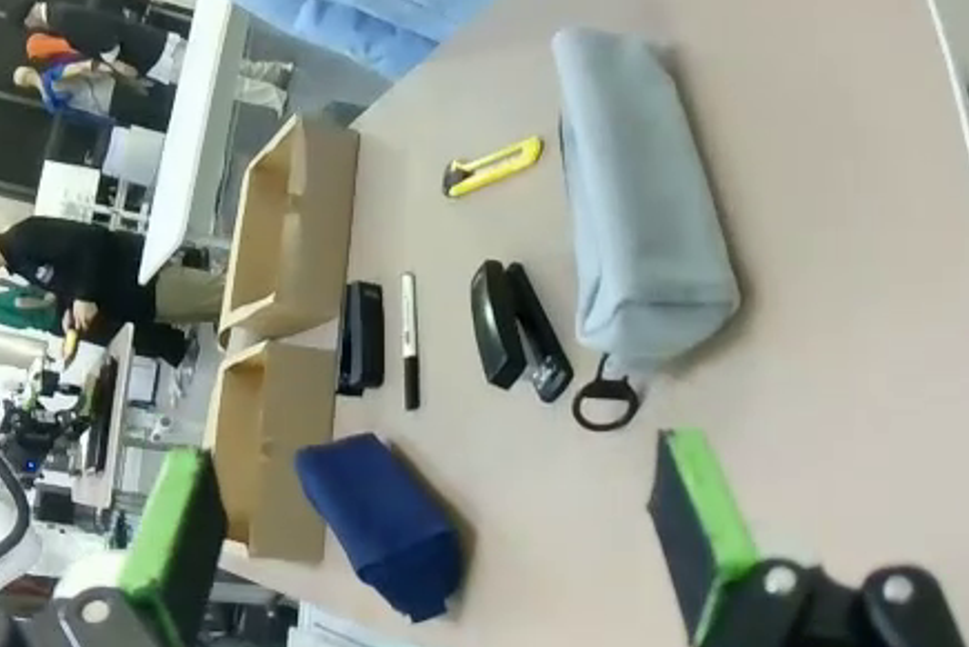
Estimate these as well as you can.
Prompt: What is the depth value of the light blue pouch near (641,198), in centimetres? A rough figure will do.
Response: around 41 cm

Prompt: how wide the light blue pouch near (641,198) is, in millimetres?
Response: around 83 mm

